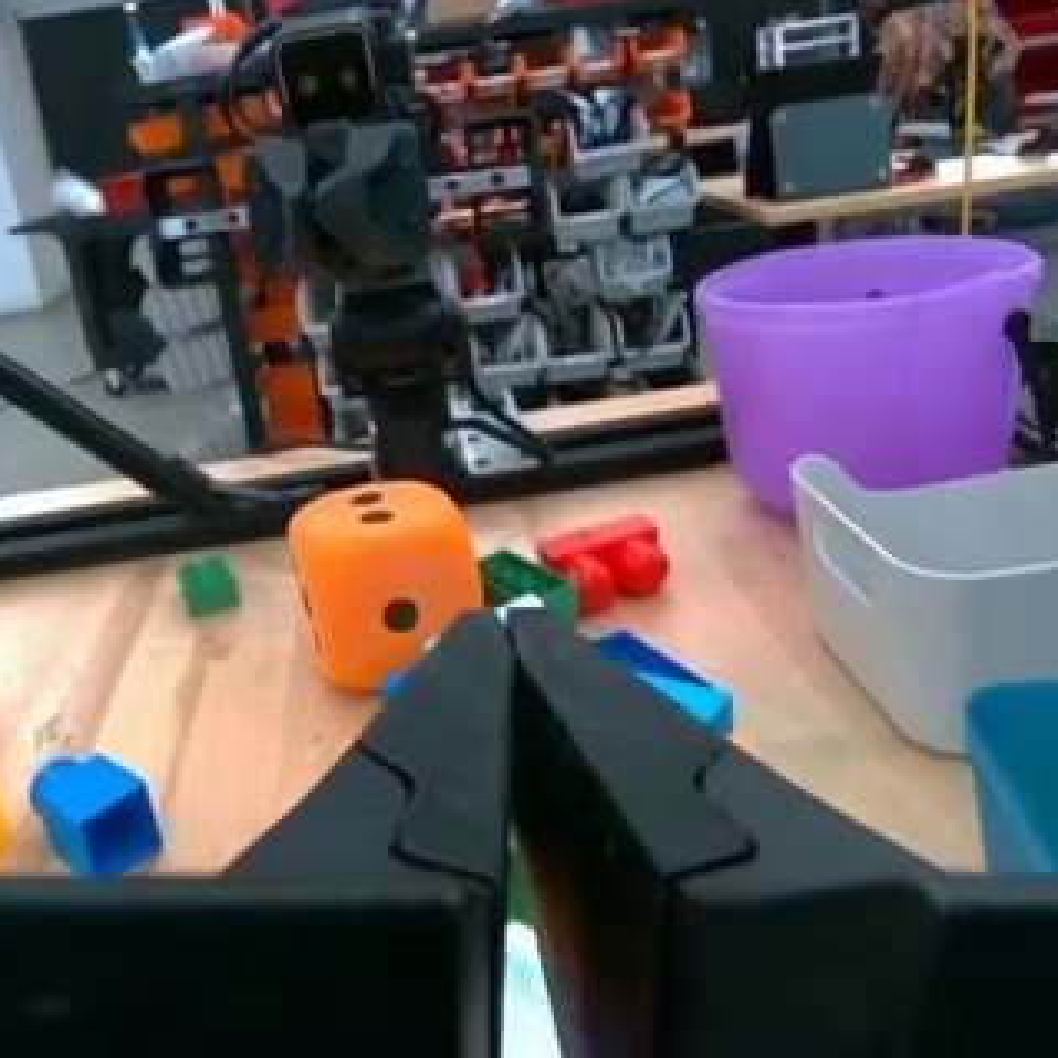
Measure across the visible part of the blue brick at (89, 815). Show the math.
True span ≈ 4.4 cm
Edge pixels: (47, 835), (146, 789)
Span in pixels = √((146 - 47)² + (835 - 789)²) = 109 px
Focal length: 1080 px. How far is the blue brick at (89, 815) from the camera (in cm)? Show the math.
Distance from the camera = focal length · true span / span in pixels = 1080 · 4.4 / 109 = 43.6 cm
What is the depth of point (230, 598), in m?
0.635
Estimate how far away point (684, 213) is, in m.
2.230
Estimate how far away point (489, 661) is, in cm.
9.0
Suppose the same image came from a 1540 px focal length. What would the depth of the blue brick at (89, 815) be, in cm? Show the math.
Distance from the camera = focal length · true span / span in pixels = 1540 · 4.4 / 109 = 62.2 cm
